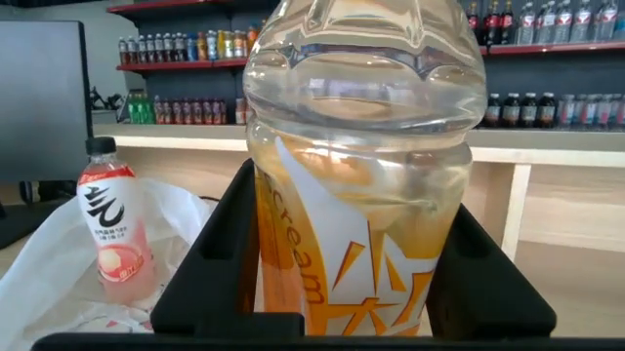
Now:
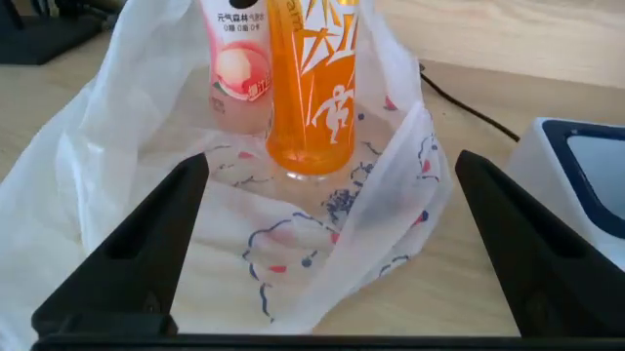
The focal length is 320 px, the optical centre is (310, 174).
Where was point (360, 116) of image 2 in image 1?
hidden
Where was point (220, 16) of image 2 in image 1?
[96, 231]
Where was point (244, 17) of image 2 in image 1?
[111, 231]
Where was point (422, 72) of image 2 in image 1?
hidden
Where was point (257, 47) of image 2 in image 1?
[123, 246]
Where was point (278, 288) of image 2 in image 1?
out of view
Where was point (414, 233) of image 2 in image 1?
out of view
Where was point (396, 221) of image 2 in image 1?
out of view
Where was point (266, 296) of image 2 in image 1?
out of view
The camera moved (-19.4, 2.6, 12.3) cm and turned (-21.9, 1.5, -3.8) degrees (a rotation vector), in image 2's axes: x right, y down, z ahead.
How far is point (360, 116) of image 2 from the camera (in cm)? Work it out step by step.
In image 1: hidden, so can't triangulate
Depth ≈ 32.1 cm
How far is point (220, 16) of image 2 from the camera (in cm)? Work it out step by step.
In image 1: (96, 231)
Lens distortion: small
With the camera's turn undone = (96, 231) rotated by (21.9, -1.5, 3.8) degrees = (81, 92)
Disparity in x = 81 − 220 = -139 px
Pixels from centre = 81 − 310 = -229 px
Depth = (focal length × move right − pixels from centre × move ahead) / disparity = (320 × (-19.4) − (-229) × 12.3) / (-139) = (-6208 − (-2816.7)) / (-139) = -3391.3 / (-139) = 24.4 cm
